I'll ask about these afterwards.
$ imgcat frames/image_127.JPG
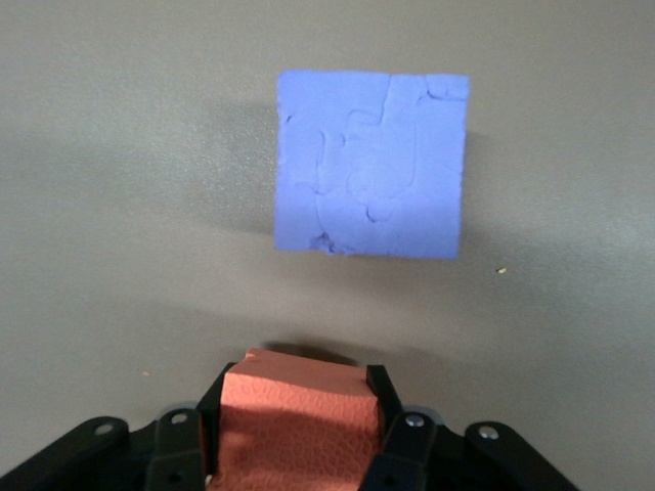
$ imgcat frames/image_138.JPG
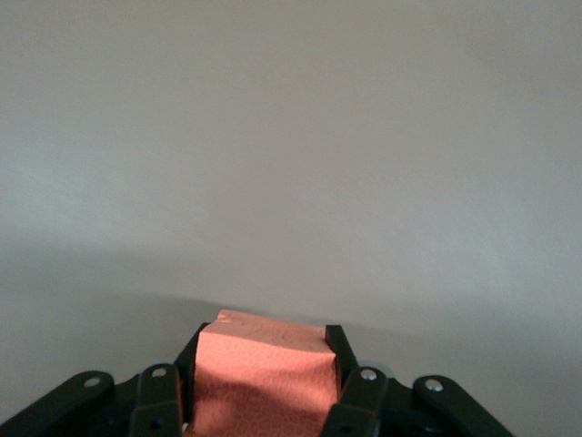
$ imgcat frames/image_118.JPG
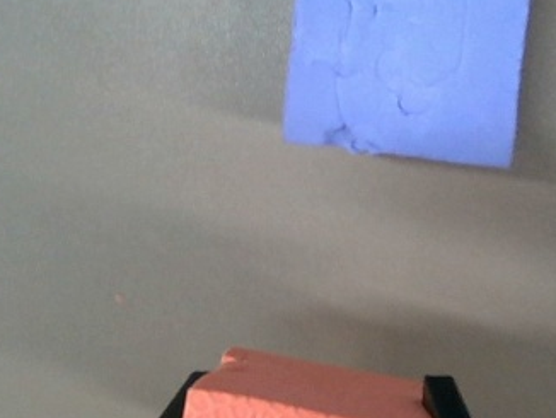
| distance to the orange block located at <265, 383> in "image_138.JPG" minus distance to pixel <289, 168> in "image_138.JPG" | -14.2 cm |
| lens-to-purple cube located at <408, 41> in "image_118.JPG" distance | 16.8 cm |
